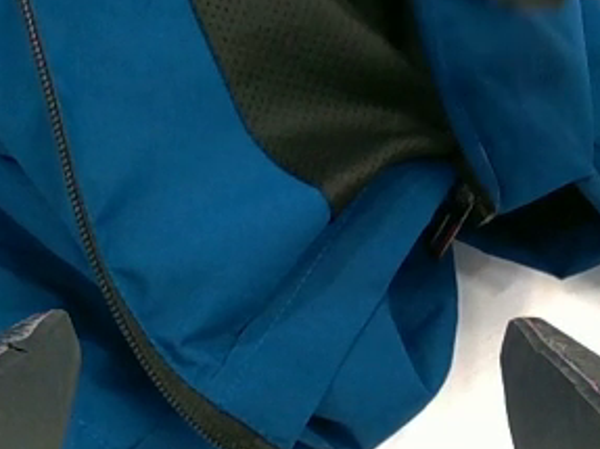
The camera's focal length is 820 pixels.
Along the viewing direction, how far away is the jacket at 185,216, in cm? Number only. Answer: 22.7
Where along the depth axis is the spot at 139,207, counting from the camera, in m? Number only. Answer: 0.224
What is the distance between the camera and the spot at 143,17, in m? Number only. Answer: 0.236
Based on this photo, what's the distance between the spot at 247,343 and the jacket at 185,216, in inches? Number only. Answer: 1.6
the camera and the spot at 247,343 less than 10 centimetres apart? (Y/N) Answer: N
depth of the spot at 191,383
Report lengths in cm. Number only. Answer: 22.3
